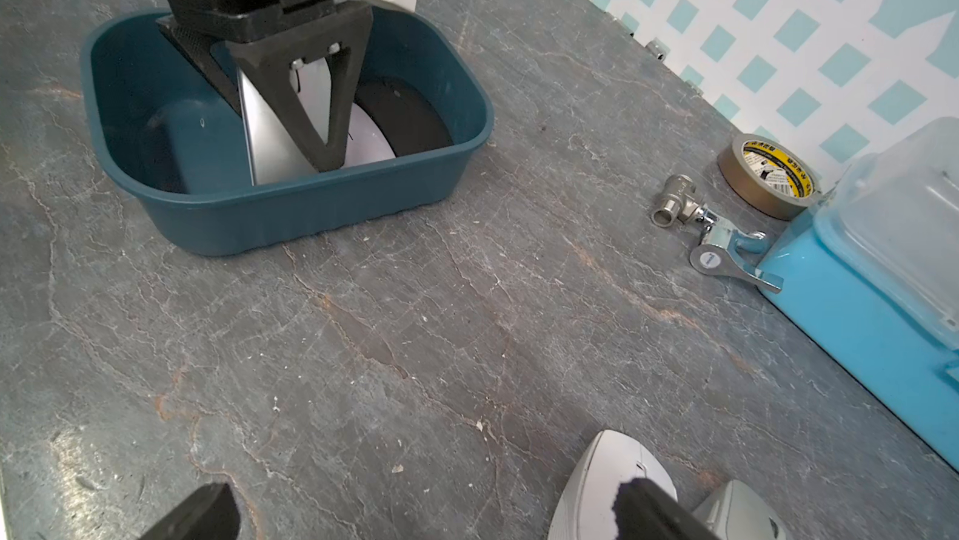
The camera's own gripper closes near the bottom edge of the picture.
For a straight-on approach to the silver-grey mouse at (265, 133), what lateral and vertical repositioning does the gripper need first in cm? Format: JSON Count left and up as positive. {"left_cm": 8.7, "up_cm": 5.8}
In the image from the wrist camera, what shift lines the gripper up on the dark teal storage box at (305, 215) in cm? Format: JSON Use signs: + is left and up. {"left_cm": 7.8, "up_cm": 0.9}
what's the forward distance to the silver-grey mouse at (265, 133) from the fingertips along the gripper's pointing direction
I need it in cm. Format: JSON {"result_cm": 16.2}
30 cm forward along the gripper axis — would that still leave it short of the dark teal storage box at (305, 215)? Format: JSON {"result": false}
